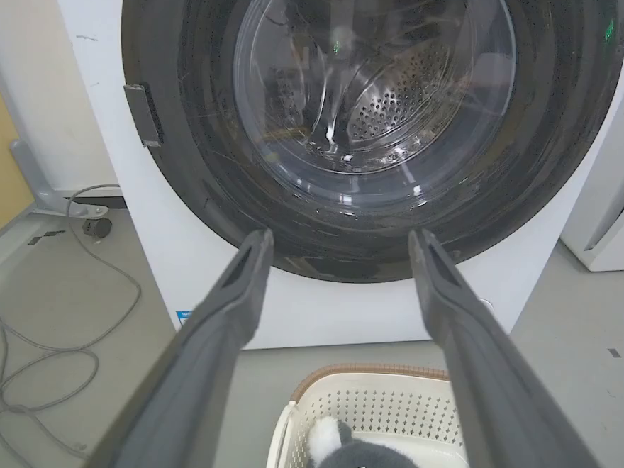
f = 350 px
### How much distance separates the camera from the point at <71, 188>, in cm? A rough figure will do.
The point at <71, 188> sits about 106cm away.

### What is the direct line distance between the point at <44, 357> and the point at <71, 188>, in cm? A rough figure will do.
I'd say 55cm.

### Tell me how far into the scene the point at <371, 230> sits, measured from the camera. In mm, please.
I'd estimate 445mm.

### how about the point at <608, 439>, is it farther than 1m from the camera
No.

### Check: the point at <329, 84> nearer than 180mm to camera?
No.

